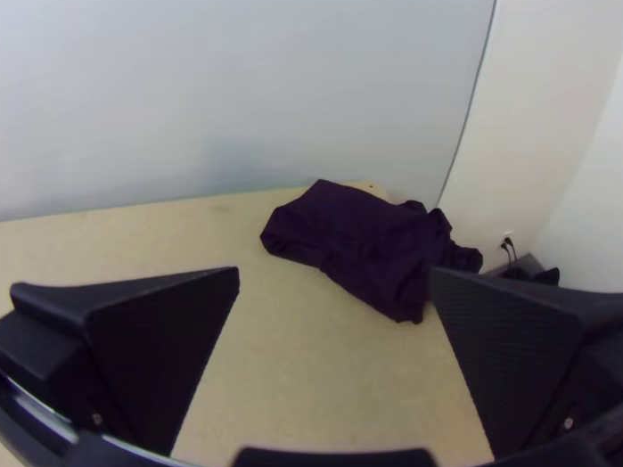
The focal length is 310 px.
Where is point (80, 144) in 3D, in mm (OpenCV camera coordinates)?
(-438, -147, 435)

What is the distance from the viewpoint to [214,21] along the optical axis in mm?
379

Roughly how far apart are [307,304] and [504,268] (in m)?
1.46

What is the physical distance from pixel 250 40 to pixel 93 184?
412 millimetres

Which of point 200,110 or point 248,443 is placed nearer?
point 248,443

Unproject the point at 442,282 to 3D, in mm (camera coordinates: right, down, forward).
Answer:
(44, 17, 96)

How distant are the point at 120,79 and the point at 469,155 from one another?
2.774 feet

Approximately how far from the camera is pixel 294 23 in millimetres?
417

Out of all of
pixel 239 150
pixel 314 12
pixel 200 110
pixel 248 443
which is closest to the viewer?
pixel 248 443

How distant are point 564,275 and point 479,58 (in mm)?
1362

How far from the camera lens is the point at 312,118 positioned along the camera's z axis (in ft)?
1.82

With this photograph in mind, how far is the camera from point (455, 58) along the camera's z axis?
53.3 centimetres

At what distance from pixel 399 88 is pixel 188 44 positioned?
16.42 inches

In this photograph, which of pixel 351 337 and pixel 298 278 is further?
pixel 298 278

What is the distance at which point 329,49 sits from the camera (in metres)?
0.47

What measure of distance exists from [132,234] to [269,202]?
0.25 m

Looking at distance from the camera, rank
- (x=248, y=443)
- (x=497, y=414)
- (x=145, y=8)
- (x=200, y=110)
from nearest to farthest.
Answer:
(x=497, y=414), (x=248, y=443), (x=145, y=8), (x=200, y=110)

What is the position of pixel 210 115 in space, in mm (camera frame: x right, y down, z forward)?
(-182, -203, 491)

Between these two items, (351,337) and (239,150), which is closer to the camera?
(351,337)

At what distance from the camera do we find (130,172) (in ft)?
1.67

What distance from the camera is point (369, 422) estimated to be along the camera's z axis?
287 millimetres

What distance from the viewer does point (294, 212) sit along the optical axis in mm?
450

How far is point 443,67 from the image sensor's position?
0.54 metres
